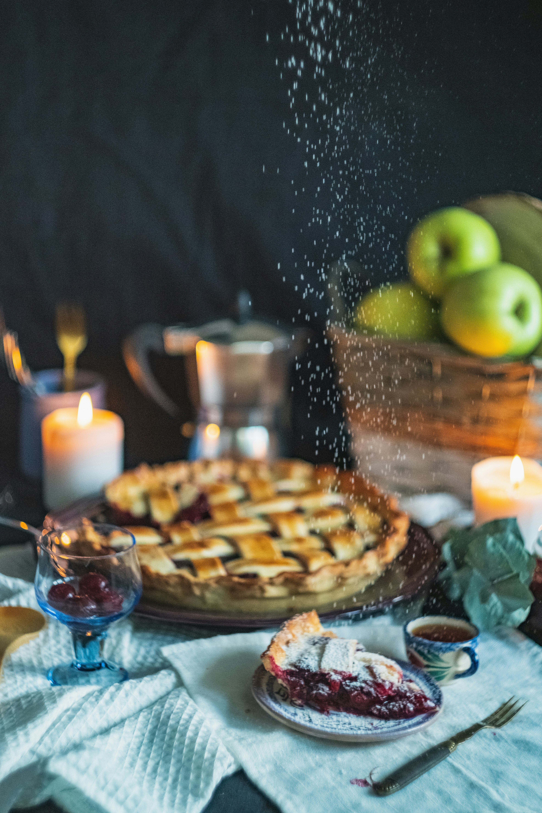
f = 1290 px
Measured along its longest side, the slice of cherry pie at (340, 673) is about 13.0 cm.
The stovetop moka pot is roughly 18.2 cm across.
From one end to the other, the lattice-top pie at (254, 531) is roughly 28.1 cm.
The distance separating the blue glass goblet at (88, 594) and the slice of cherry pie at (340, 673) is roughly 20.1 cm.
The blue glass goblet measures 8.0 cm across.
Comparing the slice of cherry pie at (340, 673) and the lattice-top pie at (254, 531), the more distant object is the lattice-top pie.
